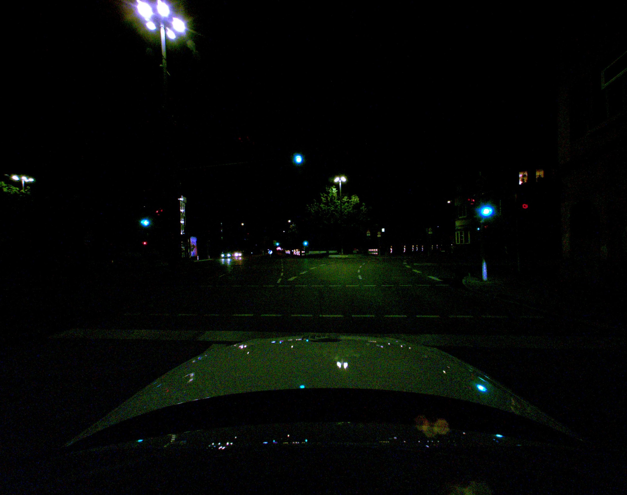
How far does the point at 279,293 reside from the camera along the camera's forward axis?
812 cm

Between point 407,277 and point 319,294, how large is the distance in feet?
17.8

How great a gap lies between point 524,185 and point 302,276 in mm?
27371

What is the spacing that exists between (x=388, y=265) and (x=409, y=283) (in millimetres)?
8864

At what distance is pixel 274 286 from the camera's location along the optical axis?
9673 millimetres

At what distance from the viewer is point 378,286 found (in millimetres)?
9039

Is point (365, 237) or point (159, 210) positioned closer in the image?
point (365, 237)

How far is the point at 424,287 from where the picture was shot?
27.9 ft

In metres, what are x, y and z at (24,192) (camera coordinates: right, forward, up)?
(-37.12, 29.64, 6.73)

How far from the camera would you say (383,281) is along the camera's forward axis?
10400mm

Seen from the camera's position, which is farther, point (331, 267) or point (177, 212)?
point (177, 212)

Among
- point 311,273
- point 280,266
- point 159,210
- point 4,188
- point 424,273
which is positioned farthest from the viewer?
point 159,210

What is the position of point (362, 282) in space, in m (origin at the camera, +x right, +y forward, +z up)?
(1.91, 10.06, -1.55)

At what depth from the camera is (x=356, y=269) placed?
15.9m

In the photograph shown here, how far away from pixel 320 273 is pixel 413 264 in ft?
26.9

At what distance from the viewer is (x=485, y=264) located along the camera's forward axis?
51.7 feet

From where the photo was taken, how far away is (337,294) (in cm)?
782

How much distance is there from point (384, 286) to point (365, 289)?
3.15 ft

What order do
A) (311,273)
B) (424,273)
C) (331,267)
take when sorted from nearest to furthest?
(424,273) → (311,273) → (331,267)

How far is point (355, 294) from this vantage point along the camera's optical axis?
7.56 m

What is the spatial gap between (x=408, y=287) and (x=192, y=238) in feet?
133

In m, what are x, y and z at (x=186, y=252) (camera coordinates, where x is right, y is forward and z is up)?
(-20.72, 37.12, -0.94)

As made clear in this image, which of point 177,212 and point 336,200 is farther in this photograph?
point 177,212
